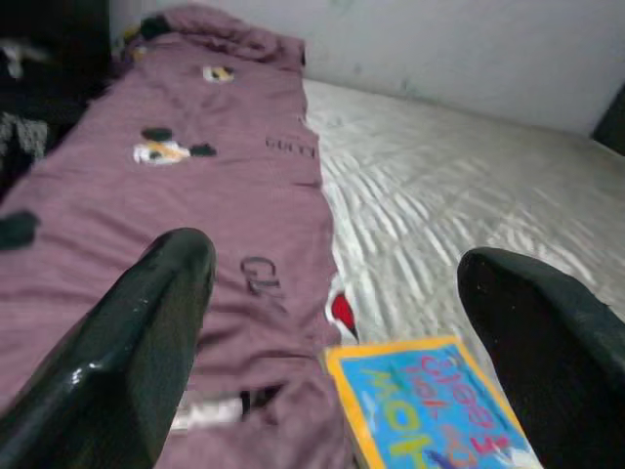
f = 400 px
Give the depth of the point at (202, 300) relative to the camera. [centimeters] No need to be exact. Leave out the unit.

9

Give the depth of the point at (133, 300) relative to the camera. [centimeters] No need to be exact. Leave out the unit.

7

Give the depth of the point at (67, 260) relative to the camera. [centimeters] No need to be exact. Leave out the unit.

41

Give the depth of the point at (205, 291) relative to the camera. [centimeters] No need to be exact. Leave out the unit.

10

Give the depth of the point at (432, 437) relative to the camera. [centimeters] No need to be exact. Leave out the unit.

35

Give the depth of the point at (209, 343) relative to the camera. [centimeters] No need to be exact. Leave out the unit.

33

